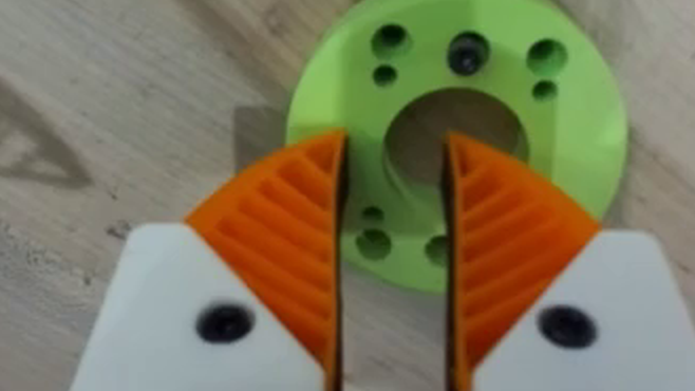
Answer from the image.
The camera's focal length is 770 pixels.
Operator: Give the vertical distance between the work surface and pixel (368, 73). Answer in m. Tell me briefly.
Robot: Its height is 0.044m.
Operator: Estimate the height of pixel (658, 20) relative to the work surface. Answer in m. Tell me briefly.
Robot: Its height is 0.000m.
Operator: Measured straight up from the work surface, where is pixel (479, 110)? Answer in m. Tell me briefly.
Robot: Its height is 0.033m.
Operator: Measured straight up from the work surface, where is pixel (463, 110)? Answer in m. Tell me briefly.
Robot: Its height is 0.033m.
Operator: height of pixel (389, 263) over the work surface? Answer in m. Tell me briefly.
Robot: It's 0.044m up.
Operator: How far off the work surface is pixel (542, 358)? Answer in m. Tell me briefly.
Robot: Its height is 0.124m.
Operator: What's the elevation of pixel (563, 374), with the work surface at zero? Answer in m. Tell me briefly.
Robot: Its height is 0.127m.
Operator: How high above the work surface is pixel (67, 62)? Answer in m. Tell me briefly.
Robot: It's 0.000m up.
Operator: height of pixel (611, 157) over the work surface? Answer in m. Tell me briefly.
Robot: Its height is 0.045m.
